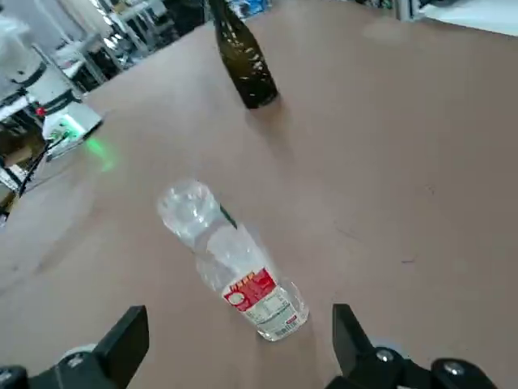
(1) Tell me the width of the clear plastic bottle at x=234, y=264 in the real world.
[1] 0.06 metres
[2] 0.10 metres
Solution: 1
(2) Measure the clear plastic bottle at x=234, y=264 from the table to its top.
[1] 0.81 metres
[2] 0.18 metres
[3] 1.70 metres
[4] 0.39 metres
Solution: 2
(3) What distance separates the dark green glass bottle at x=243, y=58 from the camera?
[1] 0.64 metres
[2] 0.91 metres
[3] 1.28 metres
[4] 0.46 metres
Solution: 1
